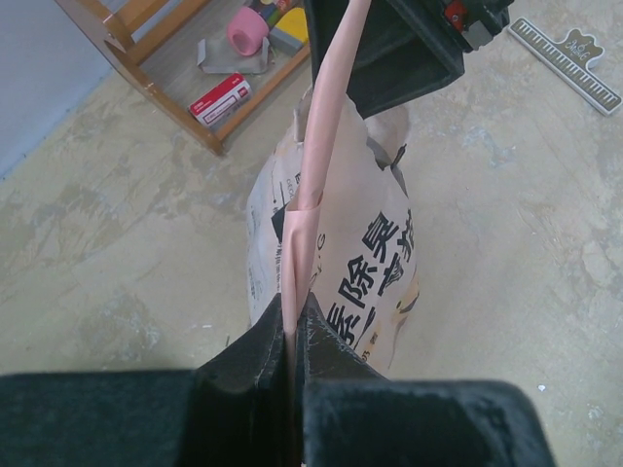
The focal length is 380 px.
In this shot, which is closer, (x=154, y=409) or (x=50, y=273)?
(x=154, y=409)

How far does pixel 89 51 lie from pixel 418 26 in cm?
49.5

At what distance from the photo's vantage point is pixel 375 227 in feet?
0.622

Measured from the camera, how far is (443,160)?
406 mm

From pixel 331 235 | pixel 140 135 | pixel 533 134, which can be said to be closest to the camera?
pixel 331 235

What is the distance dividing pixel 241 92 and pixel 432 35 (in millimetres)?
327

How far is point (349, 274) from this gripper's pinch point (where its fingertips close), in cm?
4.1

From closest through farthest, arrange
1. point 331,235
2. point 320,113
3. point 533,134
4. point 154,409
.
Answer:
point 154,409, point 320,113, point 331,235, point 533,134

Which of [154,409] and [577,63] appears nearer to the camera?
[154,409]

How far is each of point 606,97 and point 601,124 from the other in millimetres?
28

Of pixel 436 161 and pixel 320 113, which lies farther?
pixel 436 161

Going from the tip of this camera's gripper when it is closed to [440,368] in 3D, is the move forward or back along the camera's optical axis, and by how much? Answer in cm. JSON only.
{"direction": "forward", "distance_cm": 20.3}

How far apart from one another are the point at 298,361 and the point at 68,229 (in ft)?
1.476

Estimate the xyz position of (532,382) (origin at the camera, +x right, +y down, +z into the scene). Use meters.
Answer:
(0.196, 0.132, 0.339)

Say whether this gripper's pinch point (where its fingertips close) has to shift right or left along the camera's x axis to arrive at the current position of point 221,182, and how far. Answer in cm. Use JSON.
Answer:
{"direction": "left", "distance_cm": 9.9}

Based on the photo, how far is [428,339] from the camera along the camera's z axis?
1.178 feet

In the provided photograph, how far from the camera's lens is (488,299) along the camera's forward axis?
0.363 m

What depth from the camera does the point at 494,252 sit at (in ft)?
1.227

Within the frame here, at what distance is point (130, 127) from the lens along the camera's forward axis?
0.461 metres

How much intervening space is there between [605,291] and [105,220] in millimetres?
525

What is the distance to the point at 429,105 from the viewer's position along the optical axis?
425 millimetres

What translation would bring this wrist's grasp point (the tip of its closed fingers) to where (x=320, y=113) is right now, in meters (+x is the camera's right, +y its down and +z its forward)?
(0.009, -0.061, -0.036)

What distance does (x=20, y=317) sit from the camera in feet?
1.340

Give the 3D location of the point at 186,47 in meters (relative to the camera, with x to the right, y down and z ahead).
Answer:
(-0.164, -0.239, 0.473)

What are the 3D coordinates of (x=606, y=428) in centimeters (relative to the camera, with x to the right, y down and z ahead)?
(25.1, 16.6, 32.4)

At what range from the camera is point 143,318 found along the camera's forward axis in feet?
1.291

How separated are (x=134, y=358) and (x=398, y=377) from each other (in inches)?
10.39
